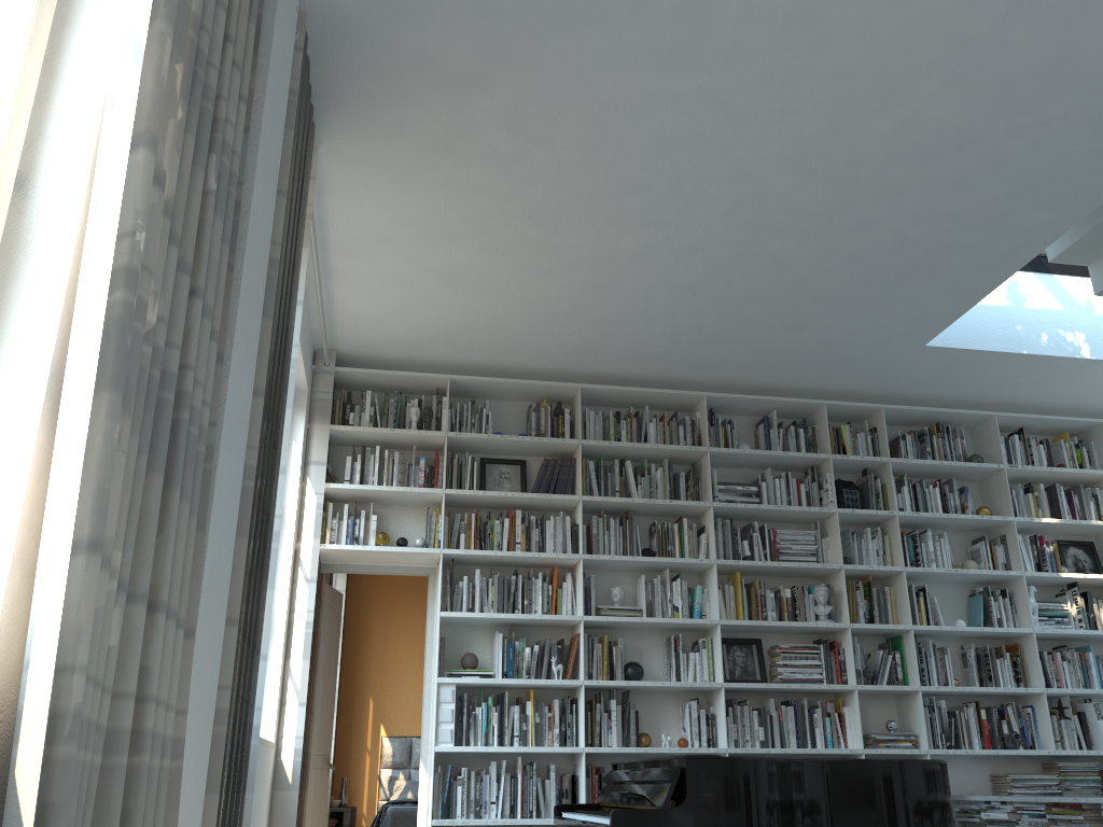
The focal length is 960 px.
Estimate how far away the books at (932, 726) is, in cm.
594.7
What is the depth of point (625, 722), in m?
5.621
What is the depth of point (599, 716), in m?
5.614
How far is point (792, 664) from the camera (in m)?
5.942
